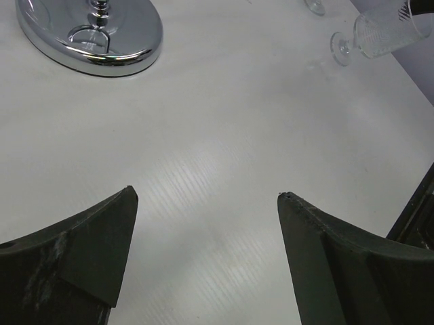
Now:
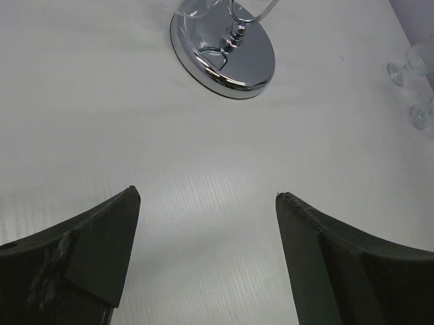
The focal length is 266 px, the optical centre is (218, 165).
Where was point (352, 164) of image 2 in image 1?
[284, 110]
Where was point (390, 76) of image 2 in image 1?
[309, 7]
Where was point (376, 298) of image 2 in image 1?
on the gripper
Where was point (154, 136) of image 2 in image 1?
[26, 146]
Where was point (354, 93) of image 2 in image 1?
[271, 34]
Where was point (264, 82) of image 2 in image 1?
[154, 48]
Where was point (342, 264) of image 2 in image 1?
on the gripper
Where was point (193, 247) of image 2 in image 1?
hidden
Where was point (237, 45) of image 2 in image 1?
[107, 14]
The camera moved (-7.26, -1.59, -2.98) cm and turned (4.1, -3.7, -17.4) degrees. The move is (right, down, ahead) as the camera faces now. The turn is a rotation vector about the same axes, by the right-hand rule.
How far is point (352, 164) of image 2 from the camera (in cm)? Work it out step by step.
Same point in image 1: (284, 110)
Lens distortion: small
Corrected for the turn = (284, 110) rotated by (-4.1, 3.7, 17.4) degrees = (312, 153)
Parallax in x = 312 - 352 = -40 px
Pixels from centre = 312 - 218 = 94 px
Depth = (focal length · move right - pixels from centre · move ahead) / parallax = (266 · (-7.26) - 94 · (-2.98)) / (-40) = (-1931.16 - (-280.12)) / (-40) = -1651.04 / (-40) = 41.3 cm
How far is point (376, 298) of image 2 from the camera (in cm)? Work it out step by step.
Same point in image 1: it moves with the camera, so can't triangulate
Depth by eye ≈ 6.3 cm
